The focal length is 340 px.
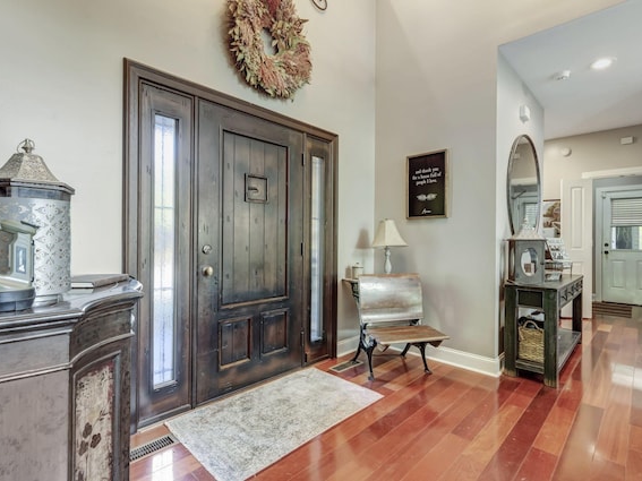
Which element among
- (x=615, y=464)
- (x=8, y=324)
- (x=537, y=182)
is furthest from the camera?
(x=537, y=182)

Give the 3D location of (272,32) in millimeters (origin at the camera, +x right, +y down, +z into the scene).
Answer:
(-368, -1598, 2662)

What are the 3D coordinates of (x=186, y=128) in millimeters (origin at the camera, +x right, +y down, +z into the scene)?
(-868, -726, 2275)

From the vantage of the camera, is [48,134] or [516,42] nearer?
[48,134]

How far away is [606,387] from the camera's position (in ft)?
8.39

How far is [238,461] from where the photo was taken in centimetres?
177

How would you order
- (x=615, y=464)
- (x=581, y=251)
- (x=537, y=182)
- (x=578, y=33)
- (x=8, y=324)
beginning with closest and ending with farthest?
(x=8, y=324) → (x=615, y=464) → (x=578, y=33) → (x=537, y=182) → (x=581, y=251)

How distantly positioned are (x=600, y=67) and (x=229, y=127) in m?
3.37

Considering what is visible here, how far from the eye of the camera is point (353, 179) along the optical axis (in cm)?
351

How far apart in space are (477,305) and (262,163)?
2.18 meters

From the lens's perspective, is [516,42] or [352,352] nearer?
[516,42]

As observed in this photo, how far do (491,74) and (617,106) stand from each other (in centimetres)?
238

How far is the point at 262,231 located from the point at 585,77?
3446 millimetres

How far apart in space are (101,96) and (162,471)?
197cm

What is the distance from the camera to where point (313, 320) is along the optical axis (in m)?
3.19

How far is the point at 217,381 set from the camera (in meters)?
2.46

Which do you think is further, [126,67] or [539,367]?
[539,367]

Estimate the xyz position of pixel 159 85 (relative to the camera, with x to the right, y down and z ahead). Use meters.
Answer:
(-0.98, -0.95, 2.15)

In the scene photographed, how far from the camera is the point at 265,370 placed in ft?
9.03

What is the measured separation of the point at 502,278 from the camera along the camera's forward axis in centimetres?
295

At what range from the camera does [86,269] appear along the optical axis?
1882mm

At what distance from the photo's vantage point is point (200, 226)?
7.74ft

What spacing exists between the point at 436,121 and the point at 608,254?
16.9 feet
